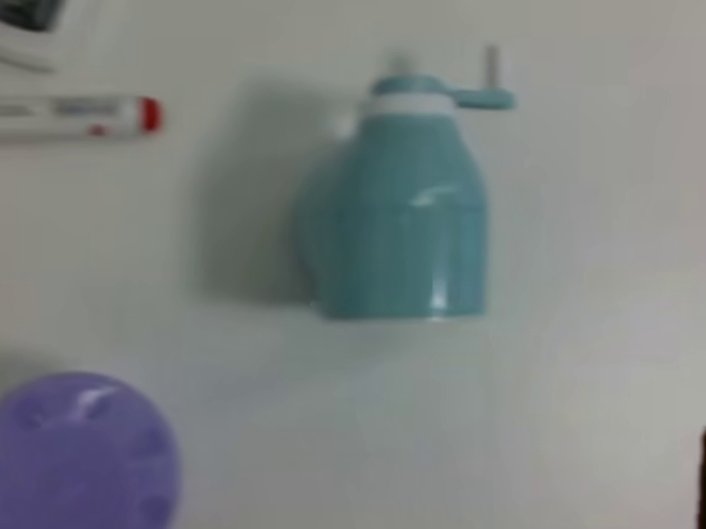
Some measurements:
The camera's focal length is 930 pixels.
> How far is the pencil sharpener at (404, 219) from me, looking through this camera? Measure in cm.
31.9 cm
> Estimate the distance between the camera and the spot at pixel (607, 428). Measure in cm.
41.1 cm
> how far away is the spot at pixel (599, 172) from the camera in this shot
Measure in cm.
42.0 cm
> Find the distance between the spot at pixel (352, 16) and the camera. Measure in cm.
40.4 cm
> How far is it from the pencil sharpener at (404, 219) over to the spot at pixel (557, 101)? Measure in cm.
13.6 cm
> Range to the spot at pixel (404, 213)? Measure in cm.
31.9 cm
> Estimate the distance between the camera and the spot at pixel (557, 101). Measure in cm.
41.8 cm
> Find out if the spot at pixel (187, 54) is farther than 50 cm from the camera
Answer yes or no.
no
